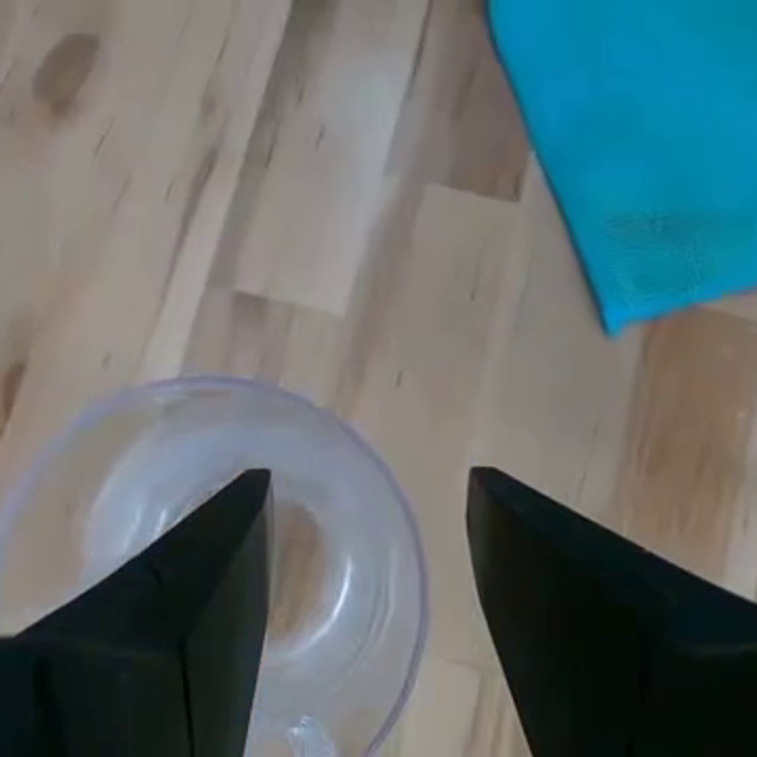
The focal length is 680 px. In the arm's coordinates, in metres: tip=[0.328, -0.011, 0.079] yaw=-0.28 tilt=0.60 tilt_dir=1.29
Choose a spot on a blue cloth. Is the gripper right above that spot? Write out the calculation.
Blue cloth: pixel (751, 125)
Where the gripper would land: (350, 520)
Offset right in the image ≈ 0.132 m
Offset up in the image ≈ 0.127 m
Image right, in the arm's axes = (cos(yaw), sin(yaw)) = (cos(-0.28), sin(-0.28)) = (0.961, -0.276)
Image up, in the arm's axes = (-sin(yaw), cos(yaw)) = (0.276, 0.961)
Move = offset right × image right + offset up × image up = 0.132 × (0.961, -0.276) + 0.127 × (0.276, 0.961) = (0.162, 0.086) m
Target = tip + move = (0.328, -0.011) + (0.162, 0.086) = (0.490, 0.075) m
Length of the move = √(0.162² + 0.086²) = 0.183 m
Lined up (within 0.02 m)? 0.183 ≥ 0.02, so no
